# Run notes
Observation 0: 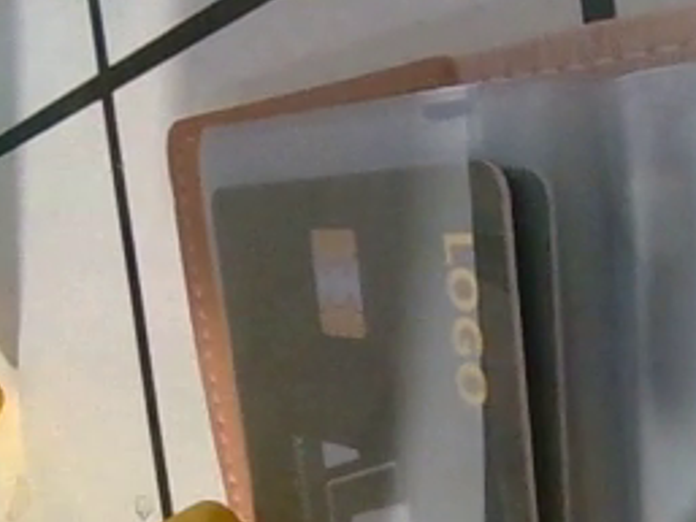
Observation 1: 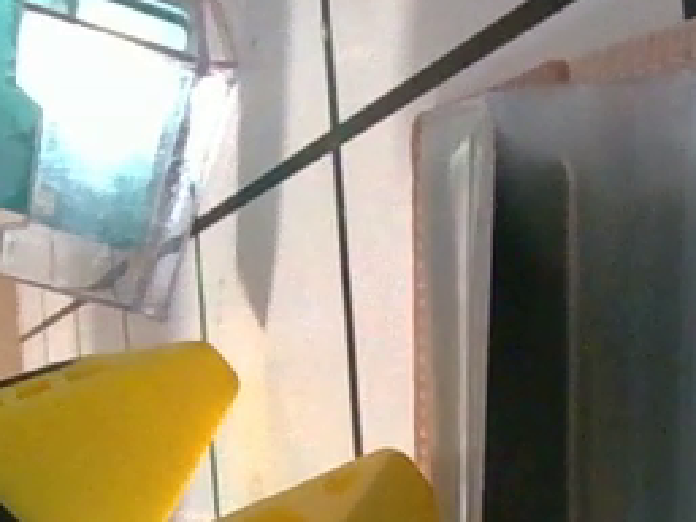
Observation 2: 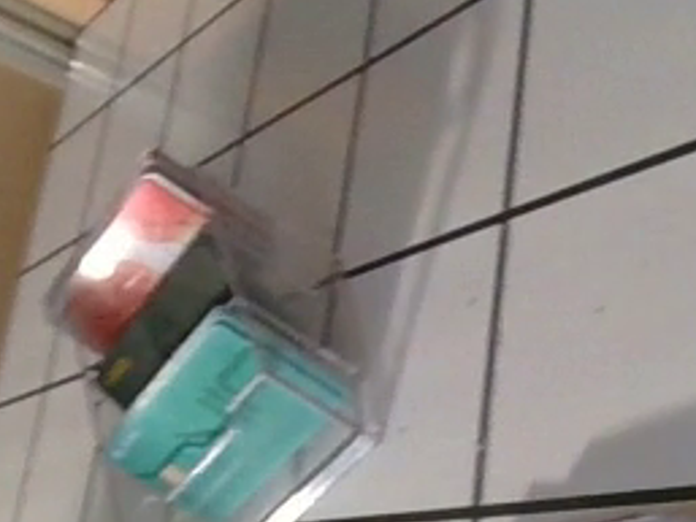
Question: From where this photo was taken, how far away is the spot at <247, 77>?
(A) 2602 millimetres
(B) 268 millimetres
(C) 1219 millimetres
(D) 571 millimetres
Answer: D

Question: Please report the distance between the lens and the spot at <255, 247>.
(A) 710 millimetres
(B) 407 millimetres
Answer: B

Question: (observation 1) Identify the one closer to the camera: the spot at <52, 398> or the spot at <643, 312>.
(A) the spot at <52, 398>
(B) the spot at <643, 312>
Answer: B

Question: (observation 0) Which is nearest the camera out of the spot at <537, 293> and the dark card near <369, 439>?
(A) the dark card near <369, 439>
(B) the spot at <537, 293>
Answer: B

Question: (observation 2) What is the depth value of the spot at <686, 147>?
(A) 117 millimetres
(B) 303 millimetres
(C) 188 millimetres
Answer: B

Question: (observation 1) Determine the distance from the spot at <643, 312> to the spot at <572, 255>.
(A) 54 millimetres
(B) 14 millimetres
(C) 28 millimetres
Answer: B

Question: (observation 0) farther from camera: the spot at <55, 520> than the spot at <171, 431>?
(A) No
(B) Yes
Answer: B

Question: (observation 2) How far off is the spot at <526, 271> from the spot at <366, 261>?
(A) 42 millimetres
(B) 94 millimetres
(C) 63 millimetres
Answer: B

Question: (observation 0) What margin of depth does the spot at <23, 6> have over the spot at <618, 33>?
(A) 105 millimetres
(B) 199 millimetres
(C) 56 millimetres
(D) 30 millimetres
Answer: A

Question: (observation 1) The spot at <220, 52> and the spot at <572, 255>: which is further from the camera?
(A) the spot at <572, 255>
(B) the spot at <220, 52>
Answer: B

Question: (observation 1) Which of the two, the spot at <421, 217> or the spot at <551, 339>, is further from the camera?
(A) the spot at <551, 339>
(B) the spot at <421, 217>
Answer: B

